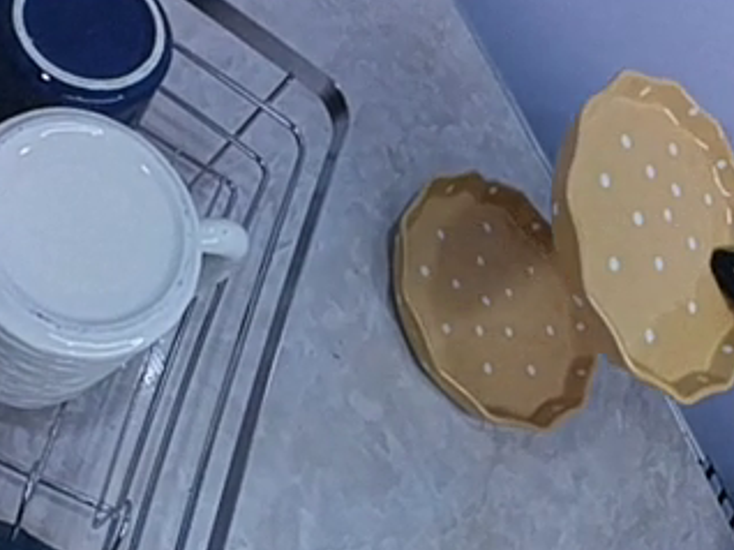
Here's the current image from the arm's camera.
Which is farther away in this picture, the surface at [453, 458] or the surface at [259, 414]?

The surface at [453, 458].

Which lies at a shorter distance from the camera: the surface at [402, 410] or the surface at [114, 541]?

The surface at [114, 541].

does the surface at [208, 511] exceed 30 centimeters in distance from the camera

Yes.

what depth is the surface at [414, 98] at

Around 62.5 centimeters.

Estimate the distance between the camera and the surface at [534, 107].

Around 77.8 centimeters.

